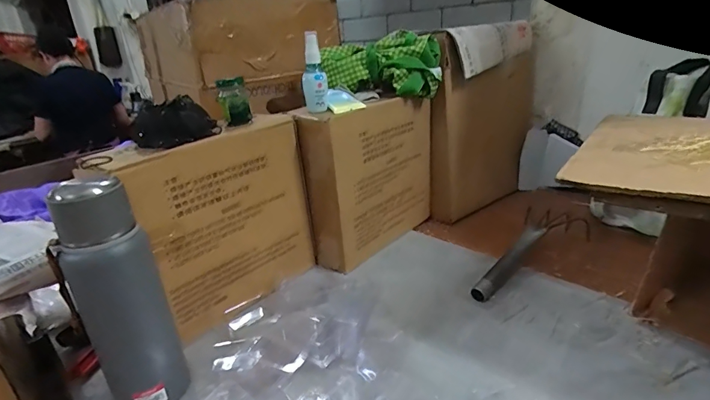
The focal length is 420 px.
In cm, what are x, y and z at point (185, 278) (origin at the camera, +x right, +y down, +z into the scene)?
(-23.2, 10.7, 56.8)

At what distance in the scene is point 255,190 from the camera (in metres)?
0.633

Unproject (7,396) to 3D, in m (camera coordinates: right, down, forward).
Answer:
(-0.431, 0.244, 0.515)

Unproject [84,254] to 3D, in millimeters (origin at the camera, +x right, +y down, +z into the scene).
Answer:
(-262, 53, 402)

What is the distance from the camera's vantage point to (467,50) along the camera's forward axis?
2.553 feet

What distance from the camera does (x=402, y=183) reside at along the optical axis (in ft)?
2.639

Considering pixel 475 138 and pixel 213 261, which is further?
pixel 475 138

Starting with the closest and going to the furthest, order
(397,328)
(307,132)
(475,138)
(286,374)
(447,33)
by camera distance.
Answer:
(286,374), (397,328), (307,132), (447,33), (475,138)

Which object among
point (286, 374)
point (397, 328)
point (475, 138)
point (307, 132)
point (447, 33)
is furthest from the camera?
point (475, 138)

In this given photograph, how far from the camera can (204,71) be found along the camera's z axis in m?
0.778

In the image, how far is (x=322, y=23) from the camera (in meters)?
0.877

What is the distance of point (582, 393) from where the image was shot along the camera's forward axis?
1.503ft

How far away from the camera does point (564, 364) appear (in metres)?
0.498

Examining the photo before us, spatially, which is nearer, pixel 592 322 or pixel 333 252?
pixel 592 322

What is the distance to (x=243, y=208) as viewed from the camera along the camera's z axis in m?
0.623

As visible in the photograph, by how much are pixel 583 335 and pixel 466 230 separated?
36.9 centimetres

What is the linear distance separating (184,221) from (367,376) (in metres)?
0.307

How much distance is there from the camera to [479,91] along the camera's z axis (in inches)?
32.88

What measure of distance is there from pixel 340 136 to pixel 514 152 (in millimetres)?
514

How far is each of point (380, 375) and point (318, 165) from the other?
0.339 metres

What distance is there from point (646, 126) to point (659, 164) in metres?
0.191

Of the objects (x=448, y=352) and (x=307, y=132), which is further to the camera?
(x=307, y=132)

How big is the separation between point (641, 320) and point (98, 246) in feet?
2.164
